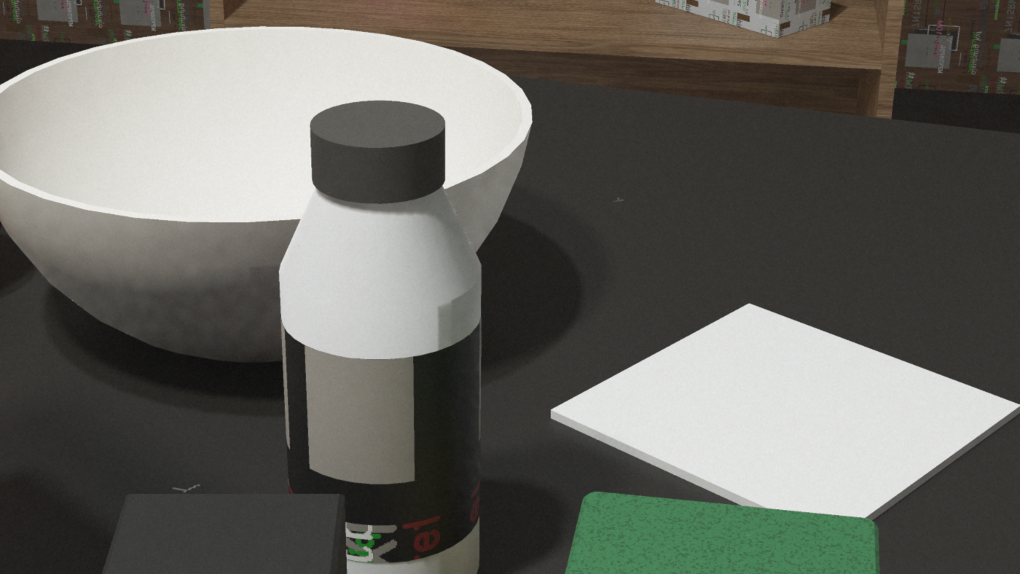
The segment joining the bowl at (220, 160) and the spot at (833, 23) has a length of 108.6 centimetres.
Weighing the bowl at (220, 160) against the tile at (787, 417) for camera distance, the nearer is the tile.
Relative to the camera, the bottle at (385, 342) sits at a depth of 40.3 centimetres.
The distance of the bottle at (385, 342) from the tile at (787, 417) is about 15.8 centimetres.
